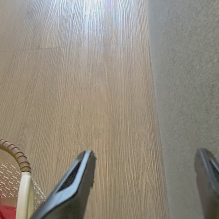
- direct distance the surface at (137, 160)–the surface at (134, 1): 0.50 meters
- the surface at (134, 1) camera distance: 0.73 meters
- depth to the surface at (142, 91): 0.53 meters
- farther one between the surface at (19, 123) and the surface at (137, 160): The surface at (19, 123)
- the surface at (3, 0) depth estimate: 0.81 meters
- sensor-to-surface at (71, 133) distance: 0.49 meters
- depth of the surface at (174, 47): 0.21 meters
